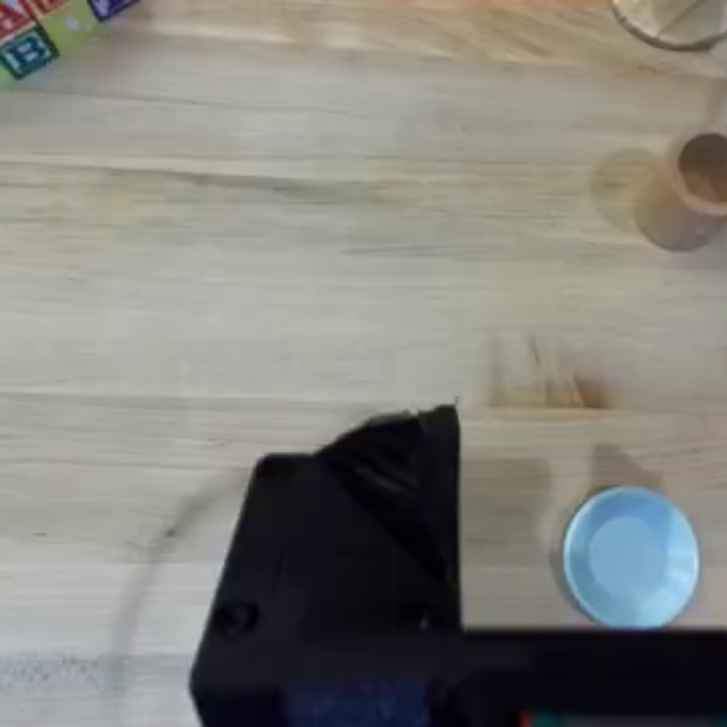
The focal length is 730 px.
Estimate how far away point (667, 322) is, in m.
0.459
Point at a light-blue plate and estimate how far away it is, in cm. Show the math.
Position in the image: (631, 536)
Edges: (564, 557), (697, 557)
Size in pixels = 697 - 564 = 133 px
Actual size ≈ 7.8 cm
Depth = focal length * actual size / size in pixels = 730 * 7.8 / 133 = 42.8 cm
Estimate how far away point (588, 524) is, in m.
0.422
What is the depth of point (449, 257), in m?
0.452
